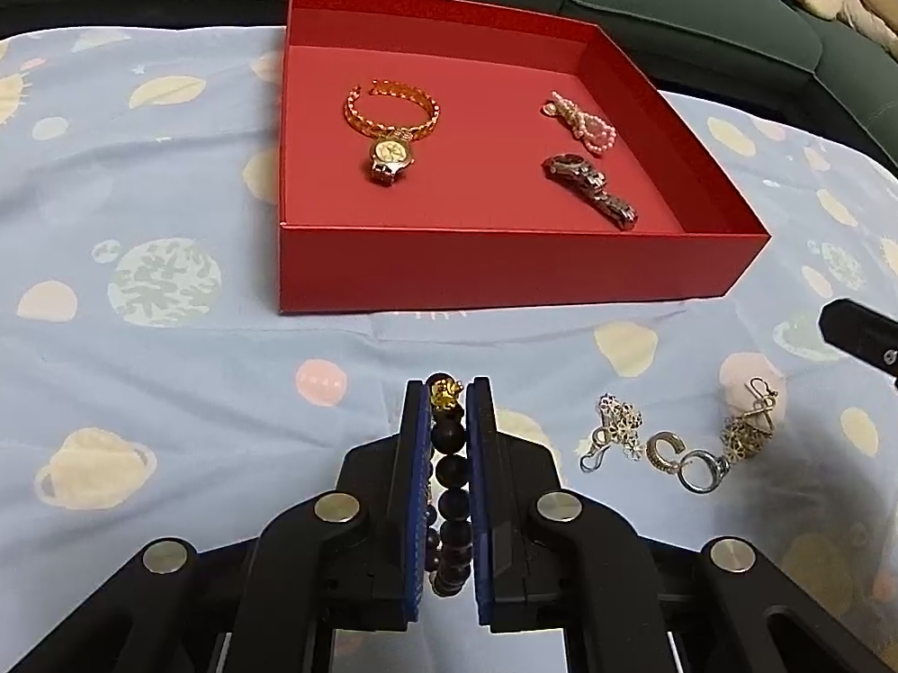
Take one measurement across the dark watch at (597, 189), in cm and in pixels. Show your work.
True size ≈ 6.2 cm
Edges: (551, 156), (636, 218)
Size in pixels = √((636 − 551)² + (218 − 156)²) = 105 px
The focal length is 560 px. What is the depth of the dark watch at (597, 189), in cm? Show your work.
Depth = focal length × true size ÷ size in pixels = 560 × 6.2 ÷ 105 = 33.1 cm
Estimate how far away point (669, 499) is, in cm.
19.9
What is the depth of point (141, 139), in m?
0.265
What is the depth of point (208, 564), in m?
0.066
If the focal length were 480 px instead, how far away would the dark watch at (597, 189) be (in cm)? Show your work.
Depth = focal length × true size ÷ size in pixels = 480 × 6.2 ÷ 105 = 28.3 cm
